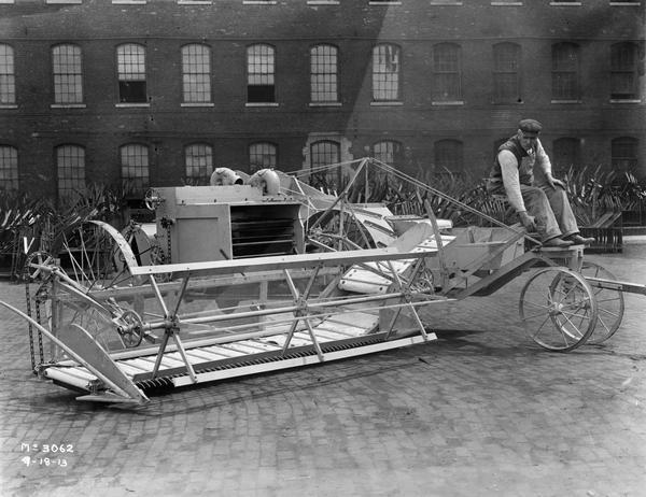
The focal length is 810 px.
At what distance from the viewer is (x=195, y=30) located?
3062 cm

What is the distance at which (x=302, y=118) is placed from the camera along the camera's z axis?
31719mm

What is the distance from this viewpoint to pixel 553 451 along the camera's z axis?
496 cm

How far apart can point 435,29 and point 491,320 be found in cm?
2299

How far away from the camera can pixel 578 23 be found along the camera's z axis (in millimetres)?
31297

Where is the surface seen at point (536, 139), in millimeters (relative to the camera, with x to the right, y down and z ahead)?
(2251, -1151, 8516)

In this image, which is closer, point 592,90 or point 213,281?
point 213,281

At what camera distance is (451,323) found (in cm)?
1018

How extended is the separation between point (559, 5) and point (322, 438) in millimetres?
29342

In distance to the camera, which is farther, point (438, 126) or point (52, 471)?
point (438, 126)

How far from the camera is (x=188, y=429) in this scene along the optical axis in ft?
18.3

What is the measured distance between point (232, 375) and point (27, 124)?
2733cm

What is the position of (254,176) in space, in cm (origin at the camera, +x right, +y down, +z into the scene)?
(-99, -103, 1166)

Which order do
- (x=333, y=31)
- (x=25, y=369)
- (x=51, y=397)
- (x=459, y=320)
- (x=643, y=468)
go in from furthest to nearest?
1. (x=333, y=31)
2. (x=459, y=320)
3. (x=25, y=369)
4. (x=51, y=397)
5. (x=643, y=468)

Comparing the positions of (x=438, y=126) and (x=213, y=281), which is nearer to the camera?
(x=213, y=281)

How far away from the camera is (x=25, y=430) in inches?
221

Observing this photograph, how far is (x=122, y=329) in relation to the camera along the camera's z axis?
6.76m

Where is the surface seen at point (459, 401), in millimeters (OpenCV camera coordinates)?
(1046, 1178, 6207)

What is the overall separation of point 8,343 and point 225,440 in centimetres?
490

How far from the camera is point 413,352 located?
27.2 feet

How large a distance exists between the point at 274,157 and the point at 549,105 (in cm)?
1112

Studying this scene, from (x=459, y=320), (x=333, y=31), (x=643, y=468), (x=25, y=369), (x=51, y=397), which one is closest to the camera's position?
(x=643, y=468)

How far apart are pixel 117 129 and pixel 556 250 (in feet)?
84.5
